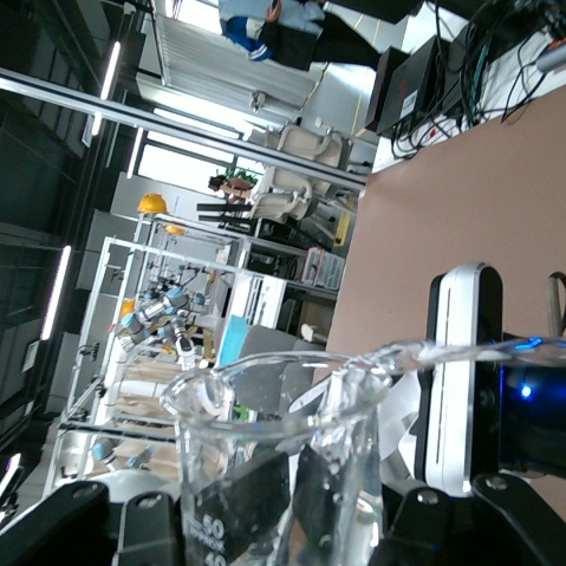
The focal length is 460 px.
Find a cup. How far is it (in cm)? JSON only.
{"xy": [278, 449], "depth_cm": 9.6}
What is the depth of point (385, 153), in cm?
131.6
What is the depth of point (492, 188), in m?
0.757
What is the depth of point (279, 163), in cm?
131.6
